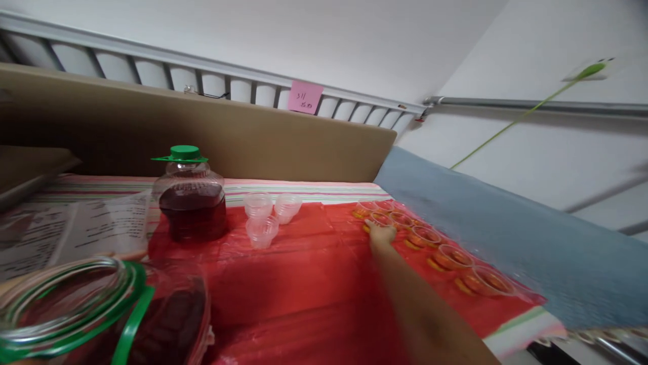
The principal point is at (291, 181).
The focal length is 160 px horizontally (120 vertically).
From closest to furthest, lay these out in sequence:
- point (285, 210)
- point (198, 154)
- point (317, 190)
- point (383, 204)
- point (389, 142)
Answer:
1. point (198, 154)
2. point (285, 210)
3. point (383, 204)
4. point (317, 190)
5. point (389, 142)

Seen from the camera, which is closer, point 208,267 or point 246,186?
point 208,267

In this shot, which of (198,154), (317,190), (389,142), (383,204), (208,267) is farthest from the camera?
(389,142)

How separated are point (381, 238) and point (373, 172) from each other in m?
0.59

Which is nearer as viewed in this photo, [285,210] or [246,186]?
[285,210]

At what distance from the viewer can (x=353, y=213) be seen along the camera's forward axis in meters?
0.57

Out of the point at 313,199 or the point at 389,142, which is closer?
the point at 313,199

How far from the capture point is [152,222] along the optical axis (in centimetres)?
38.5

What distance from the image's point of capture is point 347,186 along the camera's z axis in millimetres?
807

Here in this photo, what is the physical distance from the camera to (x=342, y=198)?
647 mm

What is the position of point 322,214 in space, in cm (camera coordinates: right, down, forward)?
(10.4, 14.9, 53.2)

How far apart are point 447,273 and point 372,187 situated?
0.50 meters

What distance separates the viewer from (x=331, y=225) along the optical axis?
0.50 metres

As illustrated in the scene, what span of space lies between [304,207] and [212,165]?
1.706 ft

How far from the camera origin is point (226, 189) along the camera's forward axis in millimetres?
598

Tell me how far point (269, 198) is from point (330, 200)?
310 millimetres

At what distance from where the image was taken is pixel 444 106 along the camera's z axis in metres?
0.85

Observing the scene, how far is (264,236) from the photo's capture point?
36.8 centimetres

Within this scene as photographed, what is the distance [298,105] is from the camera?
0.71m

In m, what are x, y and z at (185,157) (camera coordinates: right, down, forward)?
(-0.174, -0.052, 0.259)

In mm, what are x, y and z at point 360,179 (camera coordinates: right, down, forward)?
(387, -12, 891)

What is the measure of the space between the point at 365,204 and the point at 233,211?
447 millimetres

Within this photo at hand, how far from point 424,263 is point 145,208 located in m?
0.74
